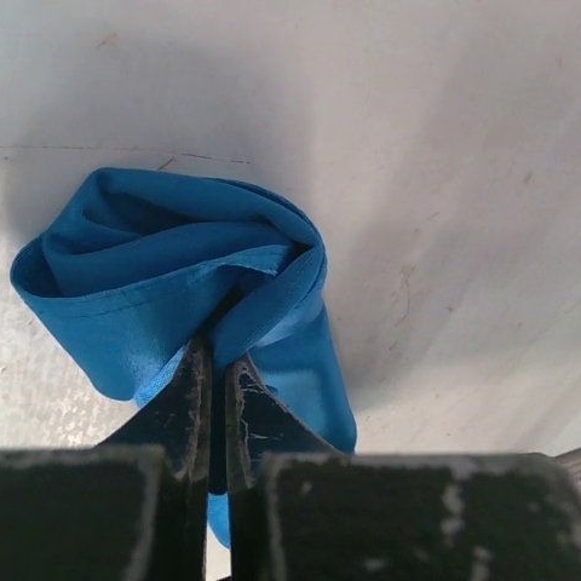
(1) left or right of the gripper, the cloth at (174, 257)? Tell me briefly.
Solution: My answer: left.
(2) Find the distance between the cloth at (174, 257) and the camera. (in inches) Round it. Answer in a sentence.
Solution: It's roughly 5 inches from the lens.
